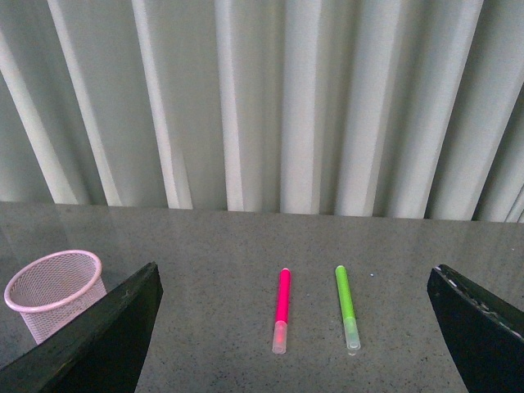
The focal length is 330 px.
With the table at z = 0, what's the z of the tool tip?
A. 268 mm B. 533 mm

A.

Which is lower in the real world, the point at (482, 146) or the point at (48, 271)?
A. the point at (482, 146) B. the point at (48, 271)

B.

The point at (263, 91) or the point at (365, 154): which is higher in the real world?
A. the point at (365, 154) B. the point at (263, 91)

B.

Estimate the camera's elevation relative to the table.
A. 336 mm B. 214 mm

A.

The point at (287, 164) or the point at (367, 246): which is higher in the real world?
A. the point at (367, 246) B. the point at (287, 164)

B.

